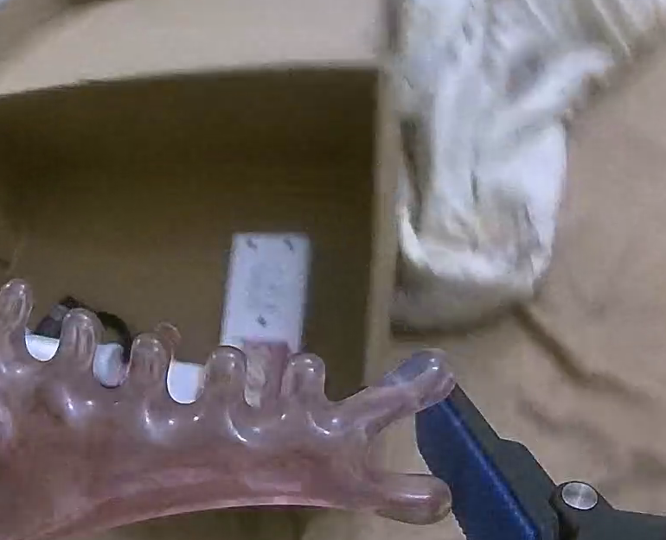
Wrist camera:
The distance from the camera to the surface at x=161, y=18 is 12.2 inches.
Going straight from the surface at x=494, y=375 to the surface at x=438, y=291 covers 2.4 inches.
Of the surface at x=29, y=84 and the surface at x=1, y=266, nearest the camera position is the surface at x=29, y=84.
Looking through the camera, the surface at x=438, y=291 is about 11.2 inches away.
The estimated depth of the surface at x=57, y=216 from the camera is 13.9 inches.
Relative to the camera, the surface at x=404, y=312 sits at a depth of 11.8 inches.
A string stretched from the surface at x=57, y=216 to the surface at x=1, y=266 would measure 2.3 inches.
From the look of it, the surface at x=494, y=375 is 11.5 inches from the camera.
